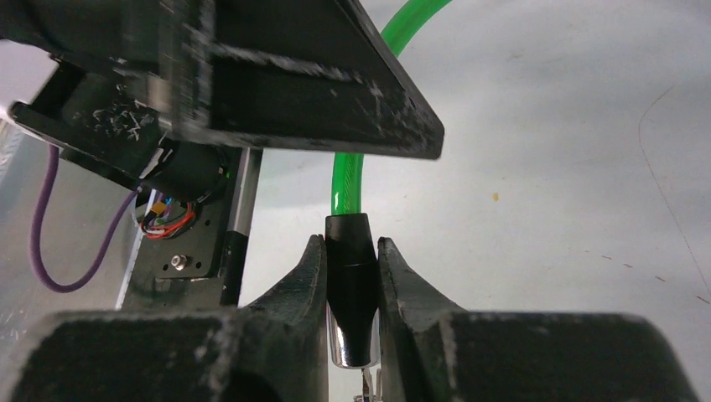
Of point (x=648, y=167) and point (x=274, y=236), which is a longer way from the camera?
point (x=274, y=236)

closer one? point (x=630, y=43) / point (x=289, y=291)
point (x=289, y=291)

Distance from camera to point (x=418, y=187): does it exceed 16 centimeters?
yes

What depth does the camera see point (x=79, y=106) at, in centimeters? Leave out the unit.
23.8

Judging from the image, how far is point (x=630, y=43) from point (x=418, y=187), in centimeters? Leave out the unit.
18.4

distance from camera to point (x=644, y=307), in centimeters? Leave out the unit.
19.8

